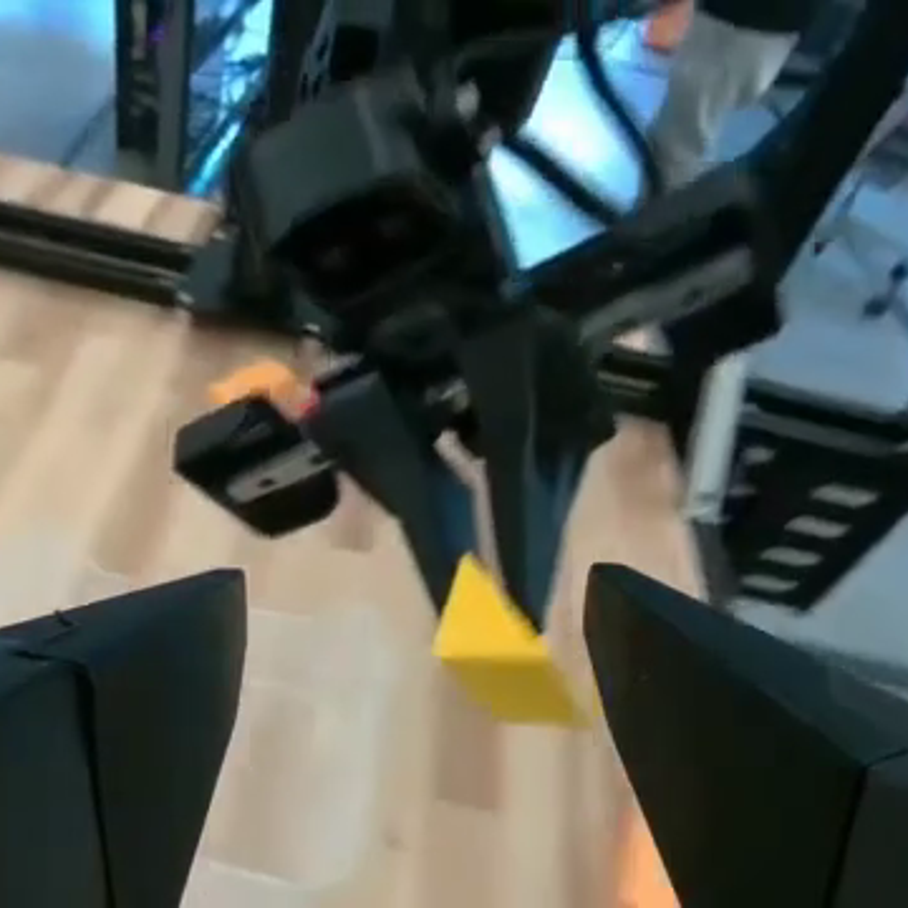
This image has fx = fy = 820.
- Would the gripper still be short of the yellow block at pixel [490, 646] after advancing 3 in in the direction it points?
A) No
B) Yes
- A)
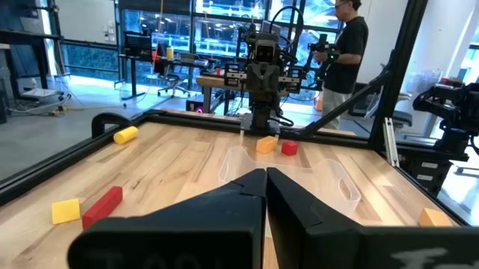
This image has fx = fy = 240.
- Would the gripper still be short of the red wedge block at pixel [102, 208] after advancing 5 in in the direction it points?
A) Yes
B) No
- A)
